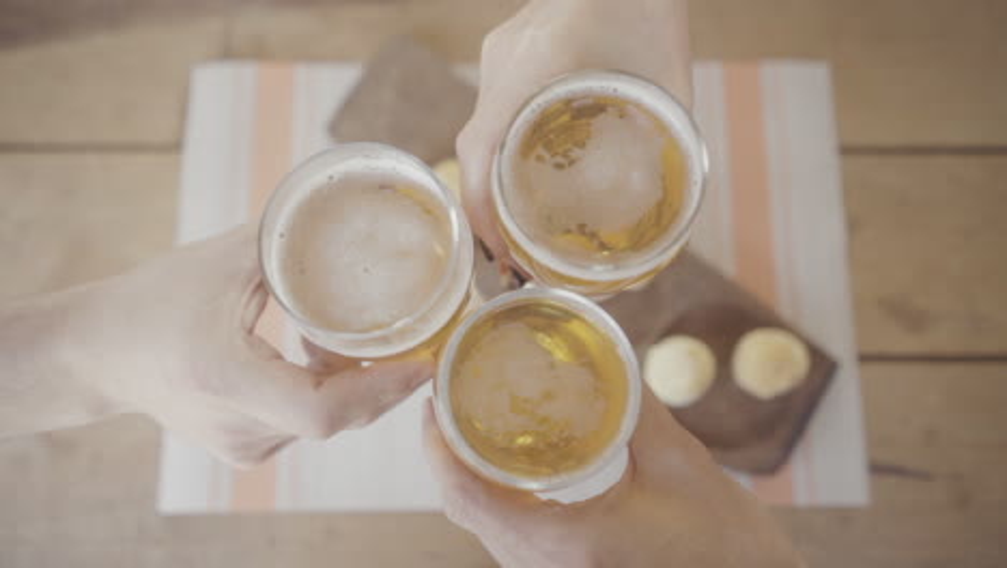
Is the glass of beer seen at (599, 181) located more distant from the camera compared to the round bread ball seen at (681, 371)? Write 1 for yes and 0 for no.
0
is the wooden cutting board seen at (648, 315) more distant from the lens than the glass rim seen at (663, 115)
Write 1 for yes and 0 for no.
1
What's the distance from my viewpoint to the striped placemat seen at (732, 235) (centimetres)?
61.1 cm
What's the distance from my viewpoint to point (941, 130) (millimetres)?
649 mm
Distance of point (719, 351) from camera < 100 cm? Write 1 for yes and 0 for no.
1
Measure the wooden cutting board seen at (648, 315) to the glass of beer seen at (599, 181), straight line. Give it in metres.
0.181 m
